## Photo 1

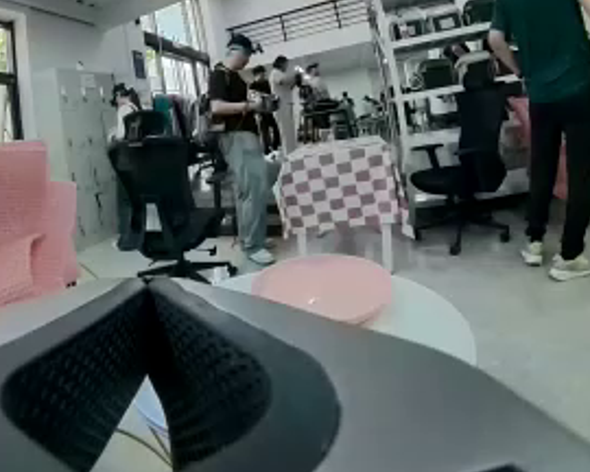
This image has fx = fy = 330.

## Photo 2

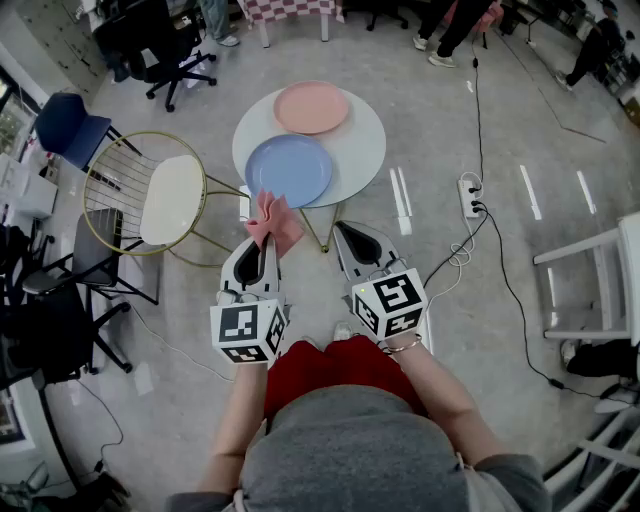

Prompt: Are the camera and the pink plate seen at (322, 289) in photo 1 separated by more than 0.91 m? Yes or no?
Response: No

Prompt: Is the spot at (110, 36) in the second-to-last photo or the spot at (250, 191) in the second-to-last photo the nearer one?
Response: The spot at (250, 191) in the second-to-last photo

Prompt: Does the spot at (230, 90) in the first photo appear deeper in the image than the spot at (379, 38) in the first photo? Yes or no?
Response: No

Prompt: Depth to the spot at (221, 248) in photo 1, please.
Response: Approx. 2.81 m

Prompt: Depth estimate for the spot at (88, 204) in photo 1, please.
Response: Approx. 2.84 m

